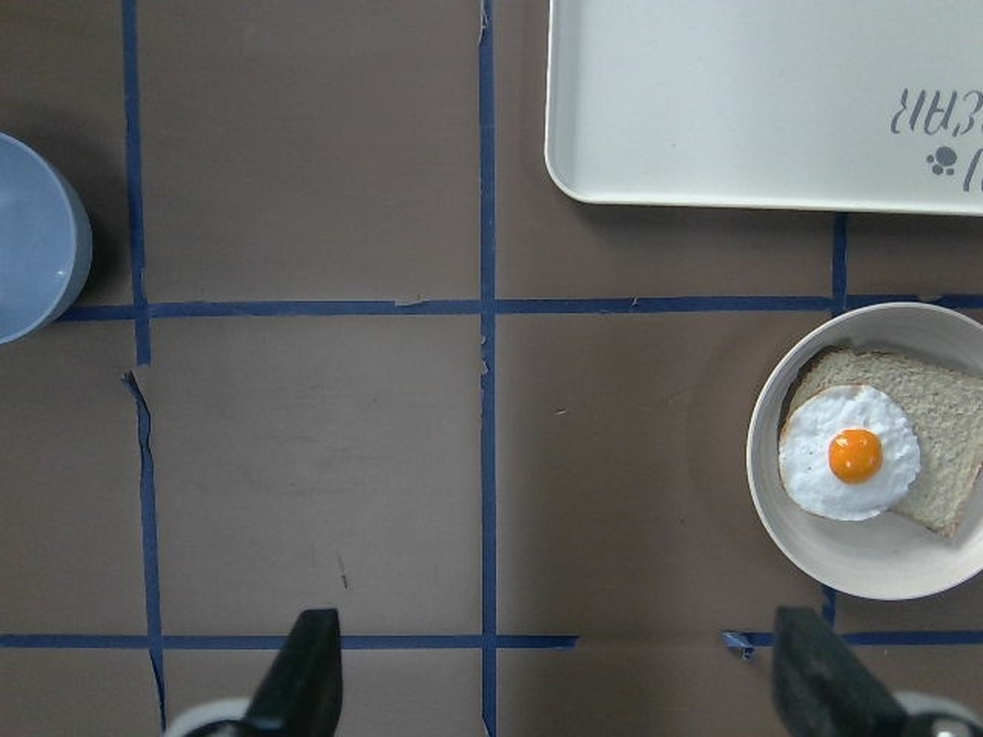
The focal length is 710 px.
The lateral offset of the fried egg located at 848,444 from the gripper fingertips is 21.6 centimeters to the right.
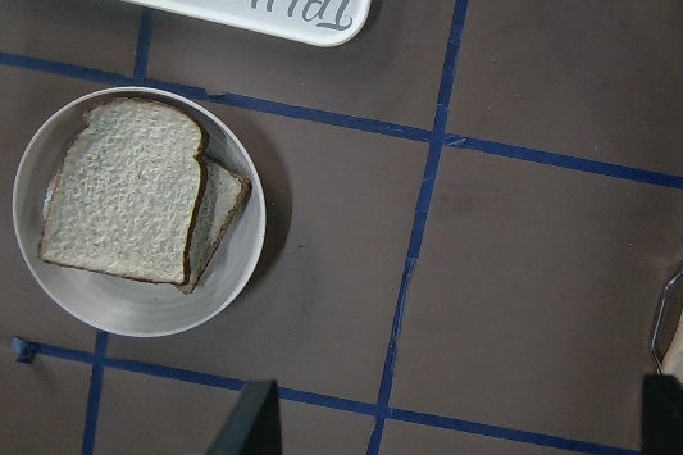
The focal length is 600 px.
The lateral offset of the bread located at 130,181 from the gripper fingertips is 22.9 centimeters to the left.
